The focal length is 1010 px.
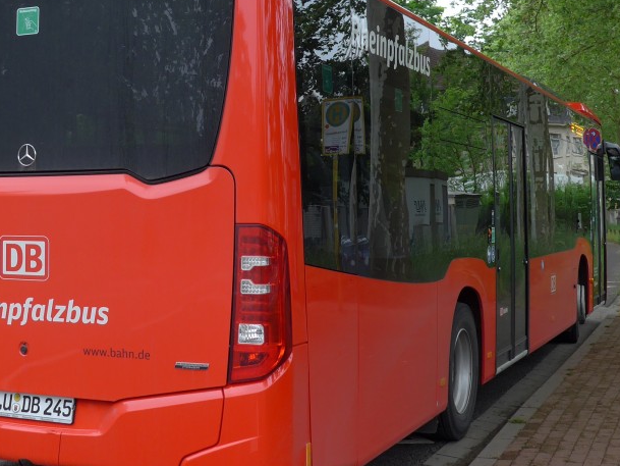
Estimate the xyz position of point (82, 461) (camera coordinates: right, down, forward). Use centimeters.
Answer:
(-107, 107, 472)

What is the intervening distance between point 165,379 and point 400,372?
1811 mm

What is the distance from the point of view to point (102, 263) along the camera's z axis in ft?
15.4

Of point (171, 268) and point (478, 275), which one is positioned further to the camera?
point (478, 275)

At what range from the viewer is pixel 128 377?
4.65 meters

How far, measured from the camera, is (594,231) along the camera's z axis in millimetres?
14276

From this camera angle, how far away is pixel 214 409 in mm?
4511

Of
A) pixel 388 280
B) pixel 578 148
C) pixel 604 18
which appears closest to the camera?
pixel 388 280

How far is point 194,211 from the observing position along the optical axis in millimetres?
4552

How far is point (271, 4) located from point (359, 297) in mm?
1609

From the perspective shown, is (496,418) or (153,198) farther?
(496,418)

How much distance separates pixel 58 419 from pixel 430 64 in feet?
11.2

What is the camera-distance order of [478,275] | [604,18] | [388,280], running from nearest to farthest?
[388,280]
[478,275]
[604,18]

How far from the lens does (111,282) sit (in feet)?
15.4

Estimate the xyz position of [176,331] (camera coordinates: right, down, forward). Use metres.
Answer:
(-0.61, 0.45, 4.57)

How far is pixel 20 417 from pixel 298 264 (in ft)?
5.18

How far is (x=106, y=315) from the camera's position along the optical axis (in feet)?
15.4

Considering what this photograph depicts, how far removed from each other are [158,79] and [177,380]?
1.39 metres

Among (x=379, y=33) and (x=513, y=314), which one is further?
(x=513, y=314)

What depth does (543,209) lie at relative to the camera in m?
10.4

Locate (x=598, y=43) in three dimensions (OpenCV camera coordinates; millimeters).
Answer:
(7428, -4935, 26796)

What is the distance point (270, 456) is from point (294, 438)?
160 millimetres

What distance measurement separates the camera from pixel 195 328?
14.9 feet
